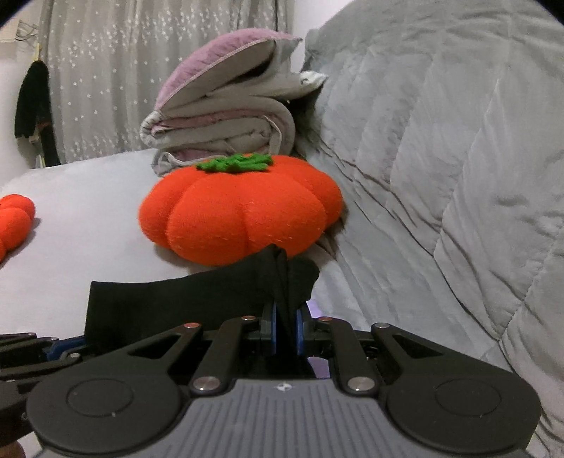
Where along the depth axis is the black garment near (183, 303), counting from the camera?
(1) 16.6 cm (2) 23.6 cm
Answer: 1
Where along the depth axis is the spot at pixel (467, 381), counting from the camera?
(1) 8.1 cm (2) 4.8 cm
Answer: 2
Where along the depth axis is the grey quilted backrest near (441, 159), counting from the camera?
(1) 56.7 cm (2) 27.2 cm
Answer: 2
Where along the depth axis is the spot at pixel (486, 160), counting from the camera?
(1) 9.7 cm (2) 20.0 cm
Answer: 2
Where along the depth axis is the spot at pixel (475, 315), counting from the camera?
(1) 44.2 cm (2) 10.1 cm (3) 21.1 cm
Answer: 3
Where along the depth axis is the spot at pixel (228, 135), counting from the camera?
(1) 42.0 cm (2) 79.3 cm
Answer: 2
